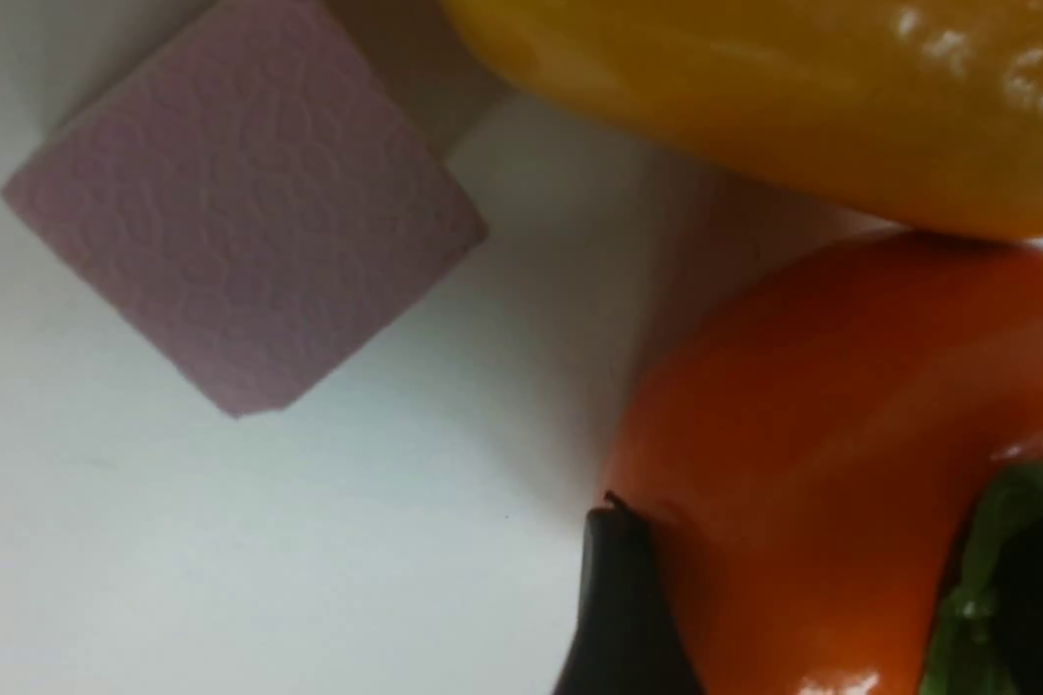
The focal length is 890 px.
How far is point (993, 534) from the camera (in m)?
0.103
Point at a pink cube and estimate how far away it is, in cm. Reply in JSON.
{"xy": [234, 211], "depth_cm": 8.8}
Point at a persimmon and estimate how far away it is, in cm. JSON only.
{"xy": [827, 378], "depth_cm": 10.3}
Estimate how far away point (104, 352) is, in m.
0.122
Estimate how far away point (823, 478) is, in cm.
10.0
